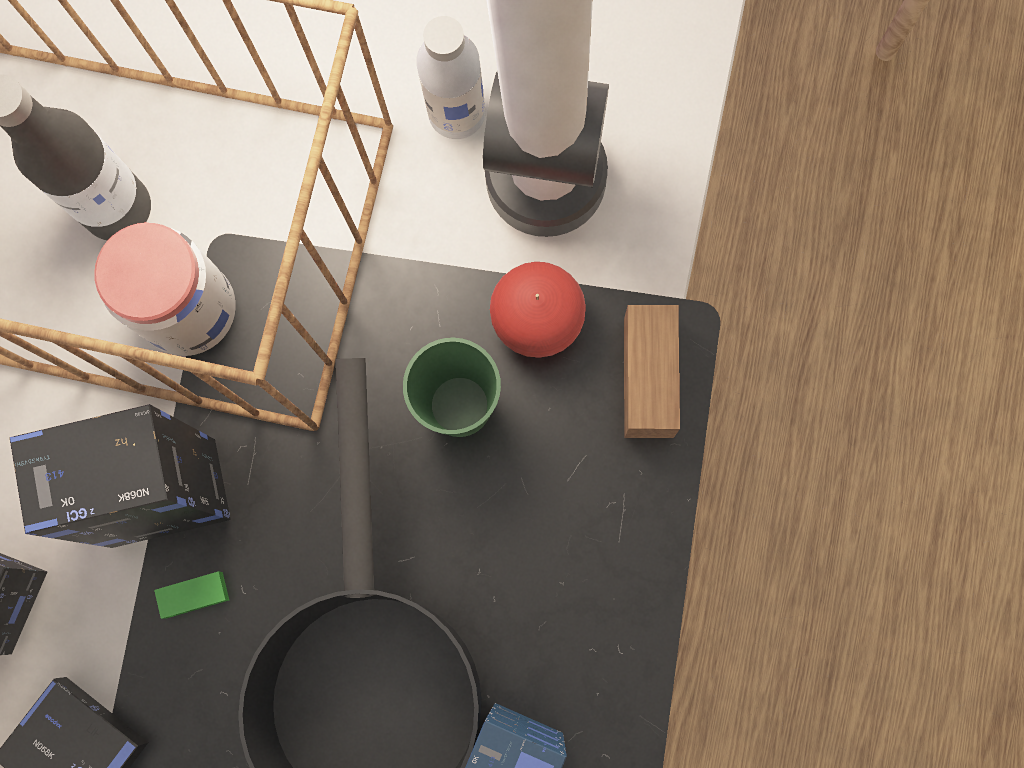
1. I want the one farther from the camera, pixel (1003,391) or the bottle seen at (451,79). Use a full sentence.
Of pixel (1003,391) and the bottle seen at (451,79), the one sitting further away is pixel (1003,391).
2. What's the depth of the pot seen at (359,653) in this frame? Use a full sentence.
The pot seen at (359,653) lies at roughly 39.0 inches from the camera.
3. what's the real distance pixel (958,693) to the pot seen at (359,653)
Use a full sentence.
The distance separating pixel (958,693) and the pot seen at (359,653) is roughly 37.3 inches.
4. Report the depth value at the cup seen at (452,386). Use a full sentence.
The cup seen at (452,386) has a depth from the camera of 40.4 inches.
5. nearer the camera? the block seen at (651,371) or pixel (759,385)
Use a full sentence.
Of the block seen at (651,371) and pixel (759,385), the camera is closer to the block seen at (651,371).
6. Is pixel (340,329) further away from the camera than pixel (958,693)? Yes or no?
No
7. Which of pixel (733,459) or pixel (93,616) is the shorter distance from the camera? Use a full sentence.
Depth-wise, of pixel (733,459) and pixel (93,616), the nearer is pixel (93,616).
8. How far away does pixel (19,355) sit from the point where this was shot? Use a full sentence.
The range from the camera to pixel (19,355) is 41.2 inches.
